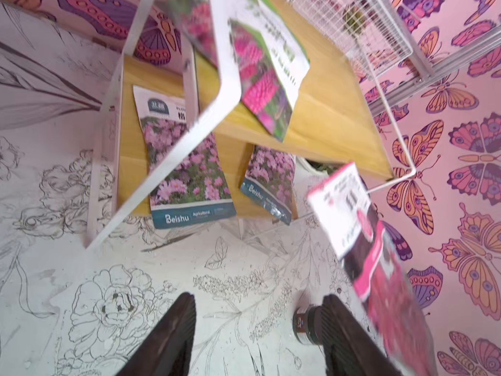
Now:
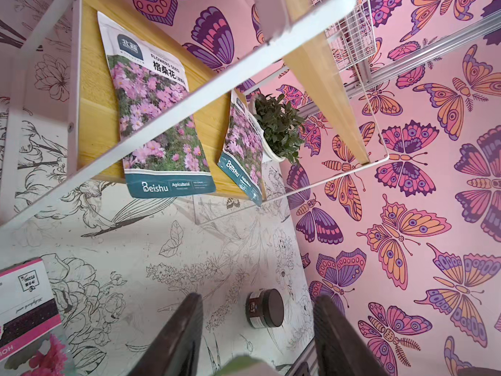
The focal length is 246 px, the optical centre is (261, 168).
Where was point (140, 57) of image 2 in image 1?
[166, 112]
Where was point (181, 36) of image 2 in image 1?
hidden
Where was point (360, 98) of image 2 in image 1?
[422, 95]
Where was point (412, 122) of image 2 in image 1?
[493, 115]
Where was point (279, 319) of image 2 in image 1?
hidden
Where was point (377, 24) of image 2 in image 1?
[428, 14]
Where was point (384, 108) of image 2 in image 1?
[454, 102]
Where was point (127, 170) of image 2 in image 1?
[153, 207]
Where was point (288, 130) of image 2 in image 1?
hidden
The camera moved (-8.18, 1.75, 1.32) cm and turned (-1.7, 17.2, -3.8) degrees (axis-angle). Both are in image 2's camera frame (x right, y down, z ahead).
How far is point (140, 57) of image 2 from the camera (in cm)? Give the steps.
In image 1: (166, 112)
Lens distortion: small, but non-square pixels can throw off triangulation
Depth by eye: about 25.3 cm
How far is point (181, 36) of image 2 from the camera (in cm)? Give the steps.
In image 1: hidden, so can't triangulate
Depth by eye: about 57.2 cm
